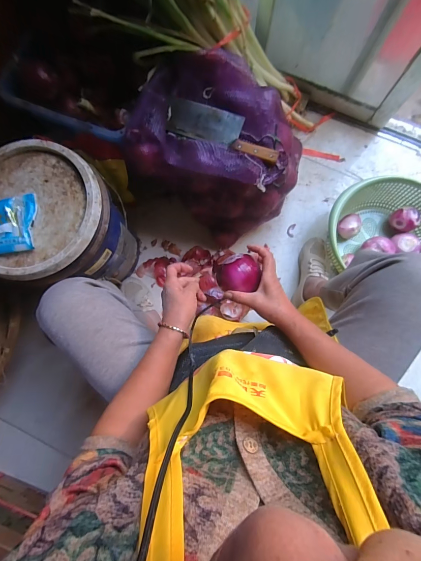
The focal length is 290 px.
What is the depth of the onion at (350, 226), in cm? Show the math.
Opposite edges: (349, 214), (349, 239)
True size: about 8.1 cm
Apparent size = 239 - 214 = 25 px
Distance from the camera = focal length * true size / apparent size = 290 * 8.1 / 25 = 94.0 cm
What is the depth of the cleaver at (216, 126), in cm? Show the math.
Opposite edges: (167, 118), (279, 152)
True size: about 28.3 cm
Apparent size = sqrt((279 - 167)^2 + (152 - 118)^2) = 117 px
Distance from the camera = focal length * true size / apparent size = 290 * 28.3 / 117 = 70.1 cm
